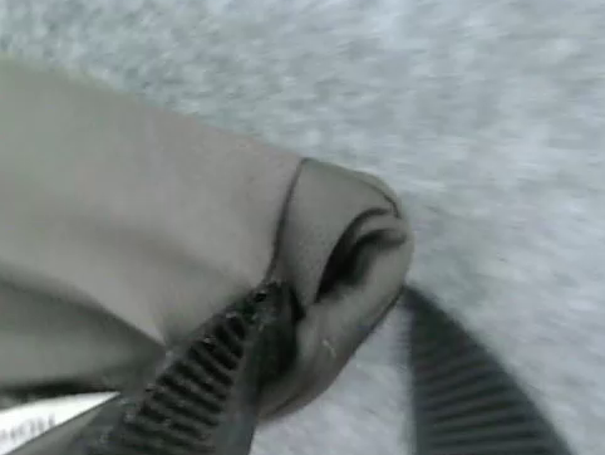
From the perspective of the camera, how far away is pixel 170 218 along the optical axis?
15.3cm

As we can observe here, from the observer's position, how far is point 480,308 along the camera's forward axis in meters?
0.18

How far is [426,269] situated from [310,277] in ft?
0.15

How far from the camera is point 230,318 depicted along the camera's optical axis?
120mm

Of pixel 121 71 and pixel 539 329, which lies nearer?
pixel 121 71

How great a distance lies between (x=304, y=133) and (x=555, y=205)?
84mm

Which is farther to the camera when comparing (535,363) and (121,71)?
(535,363)

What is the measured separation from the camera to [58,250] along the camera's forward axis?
15.3cm

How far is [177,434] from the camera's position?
0.09 m

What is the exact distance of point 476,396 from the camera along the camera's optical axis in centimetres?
9.5

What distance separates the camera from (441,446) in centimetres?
8.6

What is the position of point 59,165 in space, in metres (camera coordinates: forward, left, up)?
(0.150, 0.062, 0.016)

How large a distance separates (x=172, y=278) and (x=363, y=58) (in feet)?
0.27

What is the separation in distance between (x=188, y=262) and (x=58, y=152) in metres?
0.04

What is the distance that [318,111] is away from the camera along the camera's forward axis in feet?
0.54

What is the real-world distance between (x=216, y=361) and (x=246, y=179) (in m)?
0.06

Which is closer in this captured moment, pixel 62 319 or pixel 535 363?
pixel 62 319

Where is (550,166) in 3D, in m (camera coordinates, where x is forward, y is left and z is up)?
(0.177, -0.078, 0.019)

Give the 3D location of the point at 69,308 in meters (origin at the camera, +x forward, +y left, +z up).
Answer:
(0.159, 0.063, -0.022)

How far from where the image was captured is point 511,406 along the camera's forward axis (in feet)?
0.30

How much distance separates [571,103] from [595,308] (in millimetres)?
68
